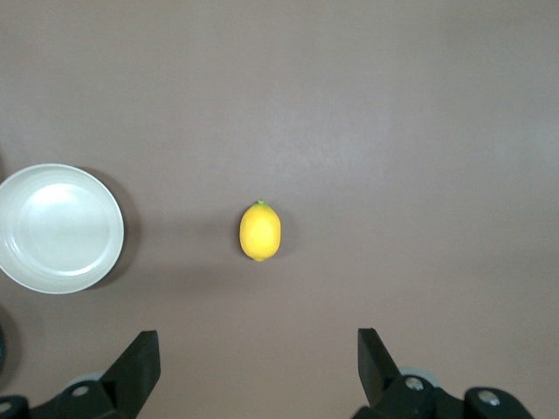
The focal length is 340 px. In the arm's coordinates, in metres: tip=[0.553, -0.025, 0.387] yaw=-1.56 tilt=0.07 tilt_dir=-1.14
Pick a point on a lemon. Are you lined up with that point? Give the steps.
Lemon: at (260, 232)
Spot straight below the gripper: (256, 232)
Gap right in the picture: about 0.006 m
Gap up in the picture: about 0.000 m
Picture right, in the arm's axes = (cos(yaw), sin(yaw)) = (cos(-1.56), sin(-1.56)) = (0.011, -1.000)
Picture up, in the arm's axes = (-sin(yaw), cos(yaw)) = (1.000, 0.011)
Move = gap right * picture right + gap up * picture up = 0.006 * (0.011, -1.000) + 0.000 * (1.000, 0.011) = (0.000, -0.006) m
Goal = tip + move = (0.553, -0.025) + (0.000, -0.006) = (0.553, -0.031) m
Length of the move = sqrt(0.000^2 + (-0.006)^2) = 0.006 m
Lined up (within 0.02 m)? 0.006 < 0.02, so yes
